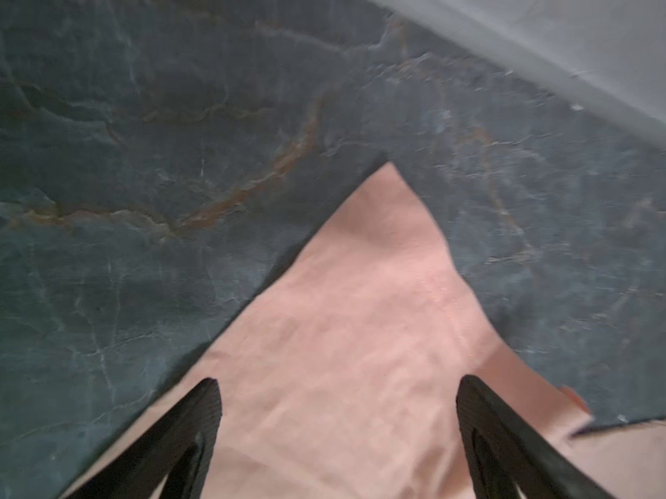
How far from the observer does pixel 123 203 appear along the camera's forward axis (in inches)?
4.38

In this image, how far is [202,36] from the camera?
116 millimetres

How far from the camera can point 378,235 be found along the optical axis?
149mm

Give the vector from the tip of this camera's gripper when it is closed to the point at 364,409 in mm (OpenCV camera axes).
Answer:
(15, 32, 56)

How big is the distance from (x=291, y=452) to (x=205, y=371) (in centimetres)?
5.8

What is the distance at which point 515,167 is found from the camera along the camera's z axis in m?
0.179

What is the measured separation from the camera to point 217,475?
13.0cm

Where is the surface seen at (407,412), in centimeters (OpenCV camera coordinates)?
(4.3, 8.6, 16.1)

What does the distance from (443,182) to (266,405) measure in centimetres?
14.5

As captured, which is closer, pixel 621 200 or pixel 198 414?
pixel 198 414

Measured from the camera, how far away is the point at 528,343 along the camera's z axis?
193 millimetres

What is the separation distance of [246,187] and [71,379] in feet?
0.313

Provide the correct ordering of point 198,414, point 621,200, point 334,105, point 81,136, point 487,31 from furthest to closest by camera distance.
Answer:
point 621,200 → point 487,31 → point 334,105 → point 81,136 → point 198,414

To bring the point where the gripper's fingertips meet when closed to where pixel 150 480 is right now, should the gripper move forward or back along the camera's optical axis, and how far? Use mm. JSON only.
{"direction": "back", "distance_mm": 31}

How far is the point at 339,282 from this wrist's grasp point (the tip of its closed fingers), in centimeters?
5.7

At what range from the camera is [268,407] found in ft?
0.443

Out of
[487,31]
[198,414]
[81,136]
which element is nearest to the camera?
[198,414]

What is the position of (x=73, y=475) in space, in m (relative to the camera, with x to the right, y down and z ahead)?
(-0.099, 0.081, 0.113)

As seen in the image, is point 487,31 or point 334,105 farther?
point 487,31

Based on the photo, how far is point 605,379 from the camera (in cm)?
22.7

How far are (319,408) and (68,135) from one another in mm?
151

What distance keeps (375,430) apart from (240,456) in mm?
69

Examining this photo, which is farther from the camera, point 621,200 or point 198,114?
point 621,200

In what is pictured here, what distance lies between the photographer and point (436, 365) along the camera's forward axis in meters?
0.166

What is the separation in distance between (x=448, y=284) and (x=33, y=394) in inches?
7.50

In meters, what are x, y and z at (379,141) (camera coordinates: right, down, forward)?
(0.025, -0.054, 0.146)

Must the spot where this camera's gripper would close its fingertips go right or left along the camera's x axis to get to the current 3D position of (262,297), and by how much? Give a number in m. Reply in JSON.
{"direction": "left", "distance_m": 0.034}
